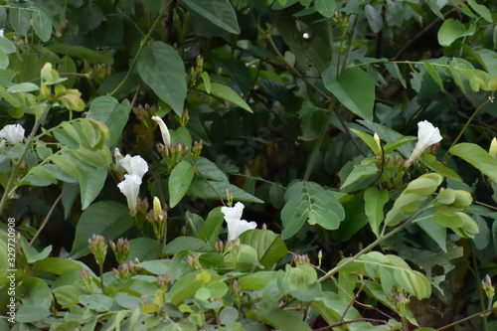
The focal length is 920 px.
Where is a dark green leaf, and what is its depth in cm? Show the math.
Location: (164, 74)
Edges: (151, 46), (182, 113)
Apparent size = √((182 - 151)² + (113 - 46)²) = 74 px
True size ≈ 8.2 cm
Depth = focal length × true size / apparent size = 920 × 8.2 / 74 = 101.9 cm
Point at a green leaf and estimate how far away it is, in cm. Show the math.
Location: (220, 190)
Edges: (190, 186), (262, 201)
Apparent size = √((262 - 190)² + (201 - 186)²) = 74 px
True size ≈ 8.1 cm
Depth = focal length × true size / apparent size = 920 × 8.1 / 74 = 100.7 cm
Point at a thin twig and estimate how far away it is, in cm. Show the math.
Location: (51, 212)
Edges: (28, 247), (74, 183)
Apparent size = √((74 - 28)² + (247 - 183)²) = 79 px
True size ≈ 8.2 cm
Depth = focal length × true size / apparent size = 920 × 8.2 / 79 = 95.5 cm
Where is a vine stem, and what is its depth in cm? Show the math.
Location: (319, 93)
Edges: (267, 35), (364, 156)
Apparent size = √((364 - 267)² + (156 - 35)²) = 155 px
True size ≈ 19.2 cm
Depth = focal length × true size / apparent size = 920 × 19.2 / 155 = 114.0 cm
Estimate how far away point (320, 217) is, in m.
0.975
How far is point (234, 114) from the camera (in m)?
1.231
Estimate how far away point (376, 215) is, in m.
0.961
